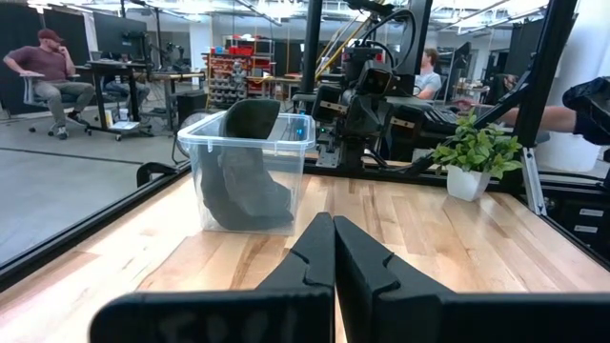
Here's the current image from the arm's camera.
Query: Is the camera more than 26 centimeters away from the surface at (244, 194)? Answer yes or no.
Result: yes
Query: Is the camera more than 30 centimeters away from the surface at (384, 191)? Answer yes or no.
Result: yes
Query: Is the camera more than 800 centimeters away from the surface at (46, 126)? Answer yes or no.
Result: no
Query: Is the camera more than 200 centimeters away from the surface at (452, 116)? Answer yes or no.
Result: no
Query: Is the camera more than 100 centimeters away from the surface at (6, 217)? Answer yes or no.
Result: yes
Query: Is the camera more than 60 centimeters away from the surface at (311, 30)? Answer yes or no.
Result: yes
